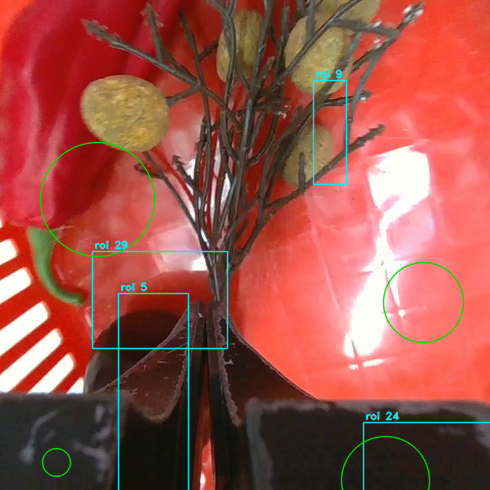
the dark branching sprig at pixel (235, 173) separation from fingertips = 4.9 centimetres.
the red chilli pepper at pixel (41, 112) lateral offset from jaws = 5.6 centimetres left.
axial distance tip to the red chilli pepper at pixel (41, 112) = 5.1 centimetres.
